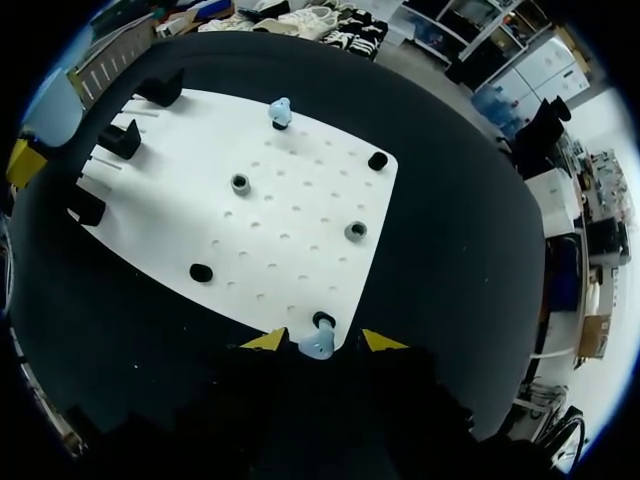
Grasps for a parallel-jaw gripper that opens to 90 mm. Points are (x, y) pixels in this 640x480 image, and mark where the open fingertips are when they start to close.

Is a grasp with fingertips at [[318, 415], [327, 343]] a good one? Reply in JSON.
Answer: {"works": false, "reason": "finger_hits_object"}

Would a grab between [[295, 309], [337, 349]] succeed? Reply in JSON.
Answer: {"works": true}

